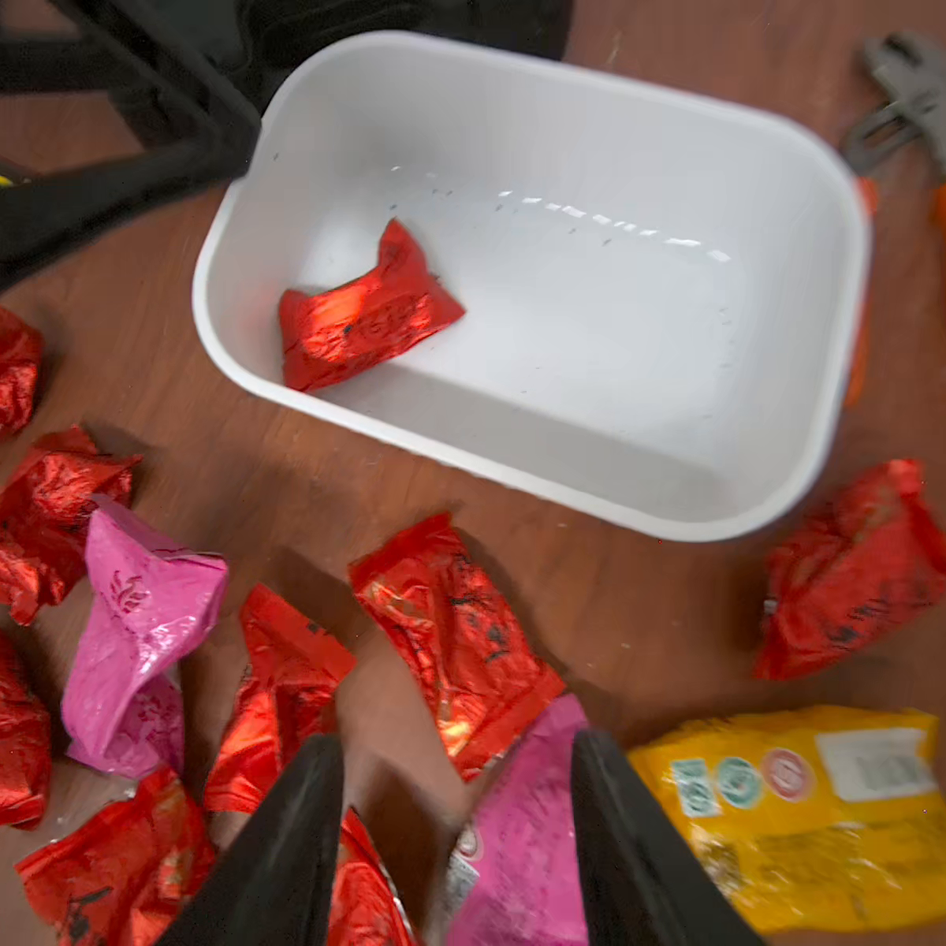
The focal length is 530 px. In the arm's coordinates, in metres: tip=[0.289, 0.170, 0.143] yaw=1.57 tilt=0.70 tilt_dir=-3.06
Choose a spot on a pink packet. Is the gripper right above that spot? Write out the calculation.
Pink packet: at (526, 818)
Where the gripper would land: (485, 673)
Error right in the image ~ 0.016 m
Error up in the image ~ -0.045 m
Image right, in the arm's axes = (cos(yaw), sin(yaw)) = (cos(1.57), sin(1.57)) = (0.001, 1.000)
Image up, in the arm's axes = (-sin(yaw), cos(yaw)) = (-1.000, 0.001)
Move = error right * image right + error up * image up = 0.016 * (0.001, 1.000) + (-0.045) * (-1.000, 0.001) = (0.045, 0.016) m
New position = tip + move = (0.289, 0.170) + (0.045, 0.016) = (0.334, 0.186) m
Length of the move = sqrt(0.045**2 + 0.016**2) = 0.048 m
Lined up (within 0.02 m)? 0.048 >= 0.02, so no
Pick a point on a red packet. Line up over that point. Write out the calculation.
Red packet: at (854, 564)
Where the gripper would land: (485, 673)
Error right in the image ~ 0.145 m
Error up in the image ~ 0.041 m
Image right, in the arm's axes = (cos(yaw), sin(yaw)) = (cos(1.57), sin(1.57)) = (0.001, 1.000)
Image up, in the arm's axes = (-sin(yaw), cos(yaw)) = (-1.000, 0.001)
Move = error right * image right + error up * image up = 0.145 * (0.001, 1.000) + 0.041 * (-1.000, 0.001) = (-0.041, 0.145) m
New position = tip + move = (0.289, 0.170) + (-0.041, 0.145) = (0.248, 0.315) m
Length of the move = sqrt((-0.041)**2 + 0.145**2) = 0.151 m
Lined up before moving (within 0.02 m)? 0.151 >= 0.02, so no
